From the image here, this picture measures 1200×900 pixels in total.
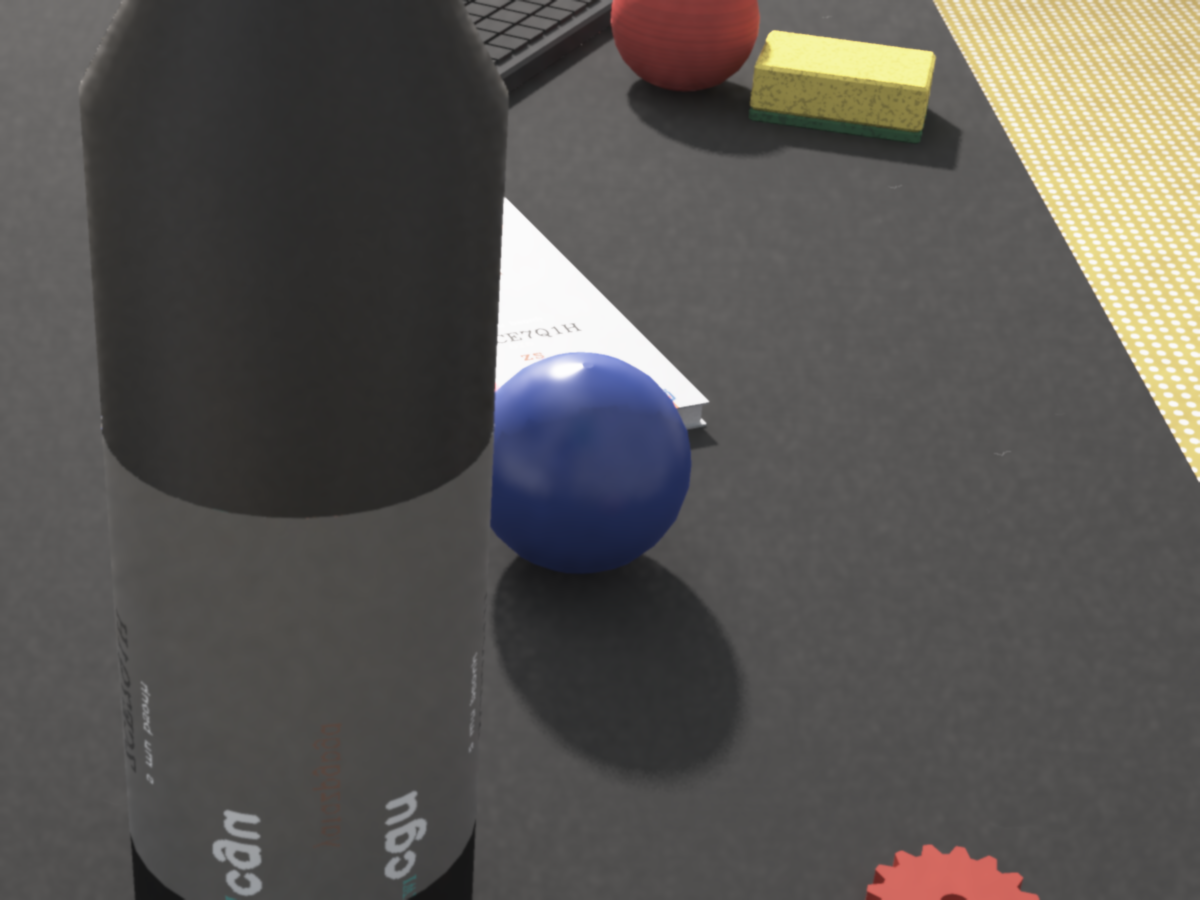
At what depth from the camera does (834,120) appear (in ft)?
3.437

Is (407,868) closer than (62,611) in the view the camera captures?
Yes

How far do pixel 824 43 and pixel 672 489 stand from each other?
0.490 m

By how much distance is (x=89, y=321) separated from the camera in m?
0.816

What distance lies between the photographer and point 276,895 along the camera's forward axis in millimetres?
472

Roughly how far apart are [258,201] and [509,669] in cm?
28.1

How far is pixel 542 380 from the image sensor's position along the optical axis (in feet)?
2.138

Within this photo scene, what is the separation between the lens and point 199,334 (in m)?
0.400

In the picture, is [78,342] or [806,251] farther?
[806,251]

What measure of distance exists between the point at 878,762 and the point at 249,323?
287 mm

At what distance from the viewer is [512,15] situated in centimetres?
112.4

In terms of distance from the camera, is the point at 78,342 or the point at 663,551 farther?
the point at 78,342

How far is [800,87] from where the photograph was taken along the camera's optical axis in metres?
1.041

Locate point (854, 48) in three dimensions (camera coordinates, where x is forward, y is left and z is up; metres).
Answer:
(1.072, -0.136, 0.214)

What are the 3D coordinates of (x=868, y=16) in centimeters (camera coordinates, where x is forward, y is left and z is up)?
(121.8, -16.3, 26.2)

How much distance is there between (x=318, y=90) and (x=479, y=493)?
0.356 feet

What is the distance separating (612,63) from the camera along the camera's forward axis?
1.117 meters

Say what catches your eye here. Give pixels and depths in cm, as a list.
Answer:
- sponge (842, 87): 103.6 cm
